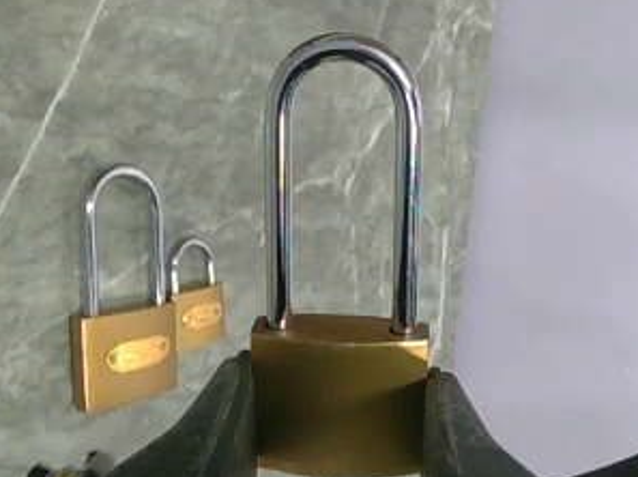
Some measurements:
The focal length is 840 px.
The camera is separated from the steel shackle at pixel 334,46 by 4.8 inches.
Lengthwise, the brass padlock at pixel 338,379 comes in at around 2.8 inches.
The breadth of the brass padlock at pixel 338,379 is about 0.9 inches.
